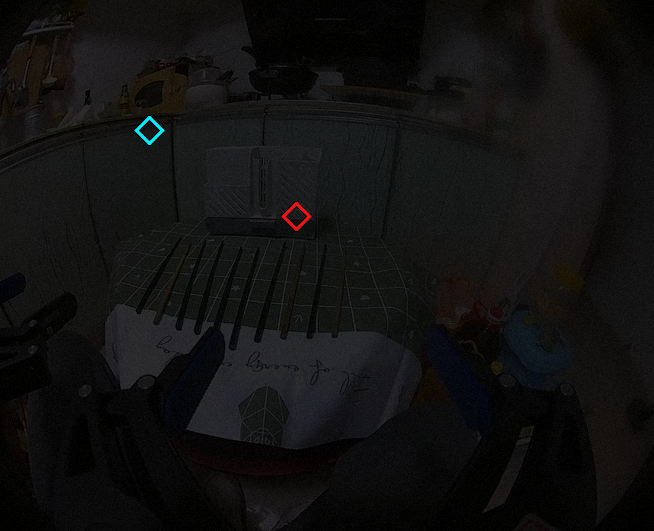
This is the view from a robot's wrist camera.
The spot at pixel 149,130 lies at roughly 70.3 cm from the camera.
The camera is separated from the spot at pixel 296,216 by 50.2 cm.
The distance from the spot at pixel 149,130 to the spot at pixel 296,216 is 77.9 cm.
